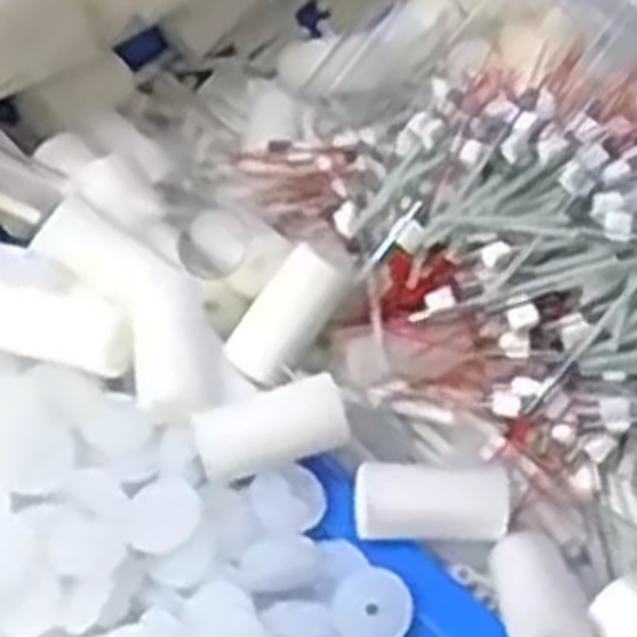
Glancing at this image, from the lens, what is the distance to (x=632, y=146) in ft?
1.496

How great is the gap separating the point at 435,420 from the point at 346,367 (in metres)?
0.031

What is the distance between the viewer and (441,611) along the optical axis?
1.265 feet

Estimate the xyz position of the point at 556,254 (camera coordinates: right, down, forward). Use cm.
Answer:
(7.2, -1.9, 43.6)

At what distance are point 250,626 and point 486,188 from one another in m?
0.155

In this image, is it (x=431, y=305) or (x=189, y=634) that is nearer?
(x=189, y=634)

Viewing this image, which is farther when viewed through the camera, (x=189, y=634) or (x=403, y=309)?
(x=403, y=309)

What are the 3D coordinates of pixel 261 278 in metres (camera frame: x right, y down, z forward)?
(-0.016, -0.011, 0.426)

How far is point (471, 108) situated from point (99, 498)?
183 millimetres

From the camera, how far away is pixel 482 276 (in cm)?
43.4

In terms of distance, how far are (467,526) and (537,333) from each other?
0.069 metres

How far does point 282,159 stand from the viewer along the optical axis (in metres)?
0.493

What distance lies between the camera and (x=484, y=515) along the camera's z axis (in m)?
0.395

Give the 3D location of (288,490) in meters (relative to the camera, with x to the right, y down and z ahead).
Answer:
(-0.008, 0.047, 0.397)

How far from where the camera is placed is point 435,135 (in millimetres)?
466

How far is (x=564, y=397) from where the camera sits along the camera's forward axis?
1.394 feet

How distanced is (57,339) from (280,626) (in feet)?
0.348

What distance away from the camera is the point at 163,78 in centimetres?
56.3

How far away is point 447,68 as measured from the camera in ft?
1.739

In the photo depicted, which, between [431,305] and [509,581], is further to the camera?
[431,305]

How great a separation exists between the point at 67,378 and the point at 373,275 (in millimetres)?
93
